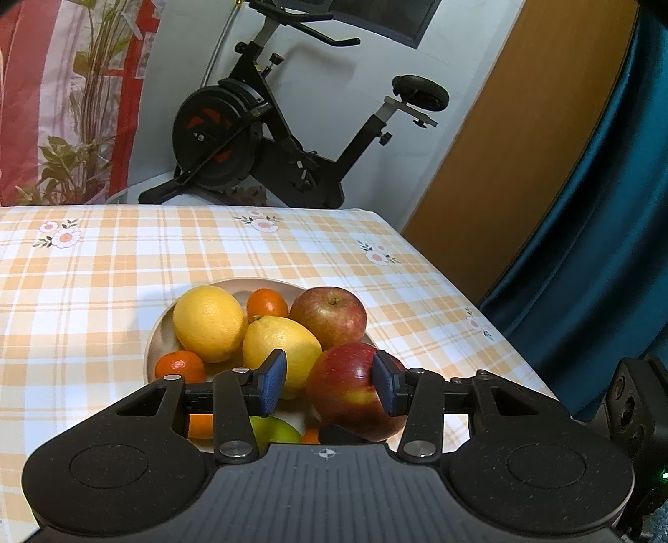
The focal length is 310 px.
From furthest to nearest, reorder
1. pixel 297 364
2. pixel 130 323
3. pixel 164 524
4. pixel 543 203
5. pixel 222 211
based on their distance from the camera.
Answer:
pixel 543 203
pixel 222 211
pixel 130 323
pixel 297 364
pixel 164 524

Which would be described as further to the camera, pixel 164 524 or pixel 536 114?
pixel 536 114

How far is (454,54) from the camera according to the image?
0.946 metres

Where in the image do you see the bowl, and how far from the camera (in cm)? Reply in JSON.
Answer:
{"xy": [160, 334], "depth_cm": 20.7}

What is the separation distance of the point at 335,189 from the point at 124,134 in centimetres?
76.7

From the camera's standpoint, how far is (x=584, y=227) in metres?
0.481

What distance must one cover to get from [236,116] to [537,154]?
1.034m

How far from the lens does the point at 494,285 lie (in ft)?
2.659

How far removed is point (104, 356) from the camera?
0.631ft

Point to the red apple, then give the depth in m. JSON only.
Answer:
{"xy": [355, 392], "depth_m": 0.145}

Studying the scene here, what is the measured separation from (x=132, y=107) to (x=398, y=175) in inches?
42.20

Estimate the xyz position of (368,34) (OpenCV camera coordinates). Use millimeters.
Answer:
(175, -1053, 1005)

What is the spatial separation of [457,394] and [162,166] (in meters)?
1.623

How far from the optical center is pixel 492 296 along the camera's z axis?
824mm

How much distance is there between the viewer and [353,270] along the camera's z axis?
41.3 centimetres

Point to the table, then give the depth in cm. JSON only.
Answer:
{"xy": [104, 267], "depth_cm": 25.4}

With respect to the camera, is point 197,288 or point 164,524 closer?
point 164,524

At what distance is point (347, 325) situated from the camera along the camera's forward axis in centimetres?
24.1

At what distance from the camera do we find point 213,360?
0.675 ft

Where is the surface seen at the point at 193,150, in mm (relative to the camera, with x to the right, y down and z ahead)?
(-586, -578, 1195)
